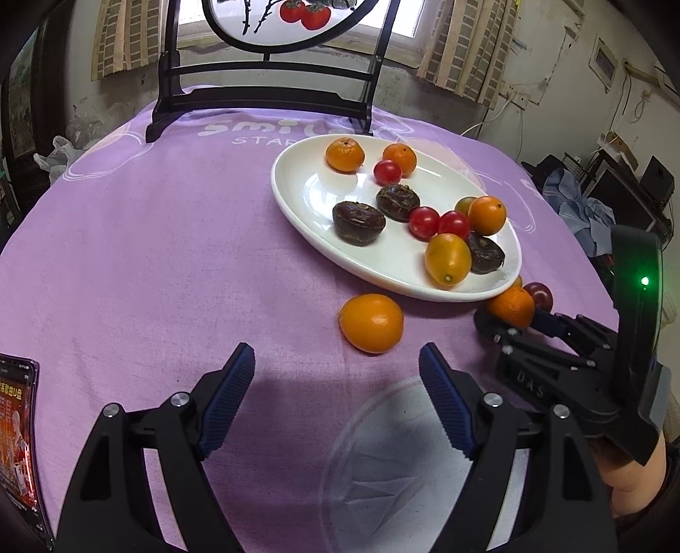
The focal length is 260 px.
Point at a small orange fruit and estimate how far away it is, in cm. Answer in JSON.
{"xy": [371, 317], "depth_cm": 14.4}
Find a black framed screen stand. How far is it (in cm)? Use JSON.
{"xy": [264, 98], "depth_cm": 33.9}
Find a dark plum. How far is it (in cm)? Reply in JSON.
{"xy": [539, 296], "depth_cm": 18.4}
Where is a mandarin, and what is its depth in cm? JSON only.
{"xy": [511, 307], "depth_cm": 16.7}
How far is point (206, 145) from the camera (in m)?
0.276
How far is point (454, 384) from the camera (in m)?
0.082
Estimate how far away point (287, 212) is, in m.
0.170
